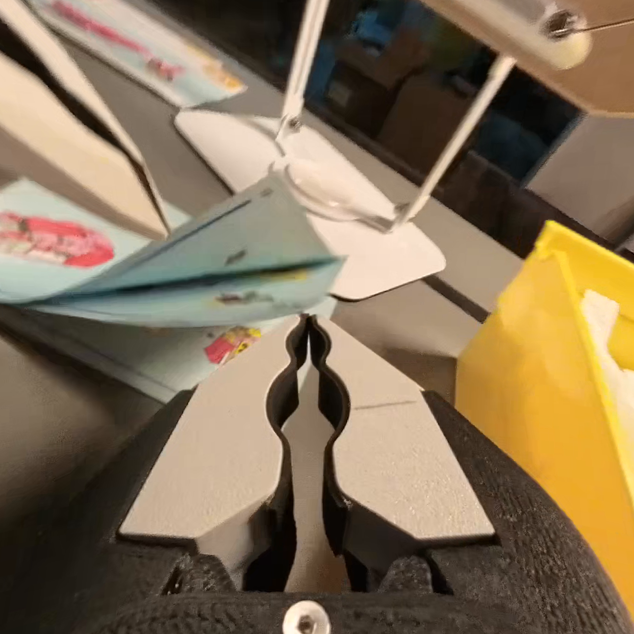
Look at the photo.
Along the viewing direction, how far away is the spot at pixel [217, 8]?
Answer:
Approximately 3216 millimetres
60 millimetres: is the spot at pixel [279, 239] farther than that from the camera?
Answer:
Yep
Camera-to-spot at pixel [130, 57] range?
Answer:
Approximately 371 millimetres
Estimate how far from the lens the spot at pixel [245, 538] is.
Answer:
Approximately 65 millimetres
